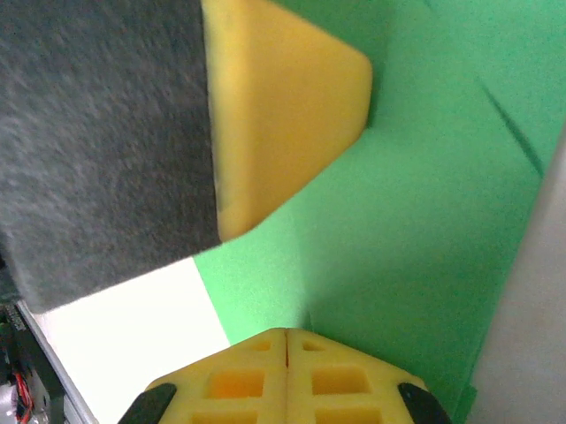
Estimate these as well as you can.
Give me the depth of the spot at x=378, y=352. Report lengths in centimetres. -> From the lens, the spot at x=378, y=352 is about 8.1 cm away.
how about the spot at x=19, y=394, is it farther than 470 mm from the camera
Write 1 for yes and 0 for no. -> 0
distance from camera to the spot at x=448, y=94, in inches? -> From the lens, the spot at x=448, y=94 is about 2.5 in away.
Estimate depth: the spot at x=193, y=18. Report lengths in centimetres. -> Along the camera's viewing axis, the spot at x=193, y=18 is 3.9 cm out.
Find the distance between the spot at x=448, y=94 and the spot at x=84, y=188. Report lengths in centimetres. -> The distance separating the spot at x=448, y=94 and the spot at x=84, y=188 is roughly 6.1 cm.
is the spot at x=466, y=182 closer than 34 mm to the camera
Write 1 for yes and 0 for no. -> 0
